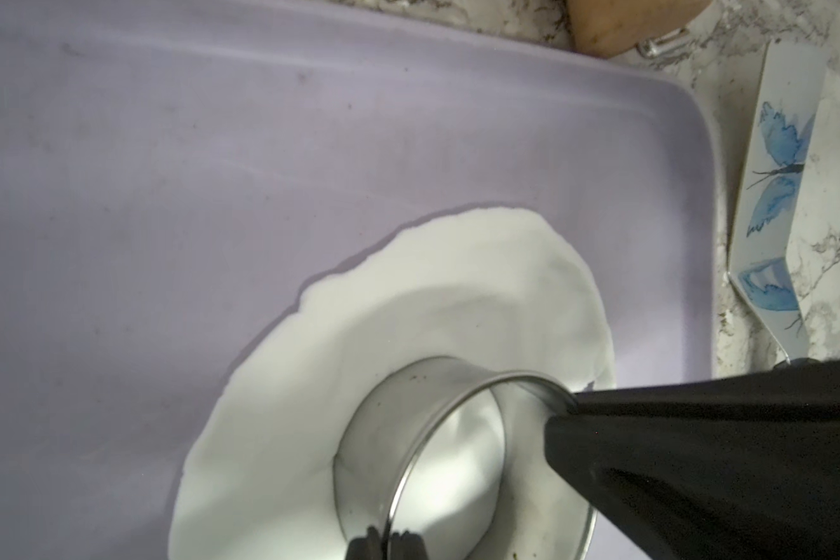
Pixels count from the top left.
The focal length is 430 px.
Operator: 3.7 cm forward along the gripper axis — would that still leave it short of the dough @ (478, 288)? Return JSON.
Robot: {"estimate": true}
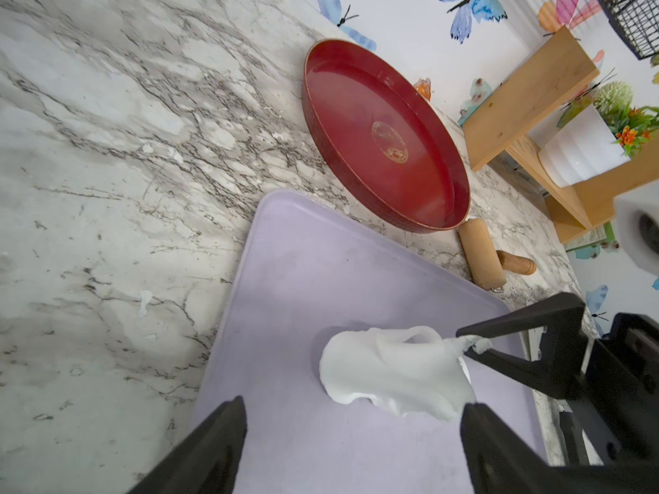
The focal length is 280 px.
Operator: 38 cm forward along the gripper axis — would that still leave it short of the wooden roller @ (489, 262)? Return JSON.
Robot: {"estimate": false}
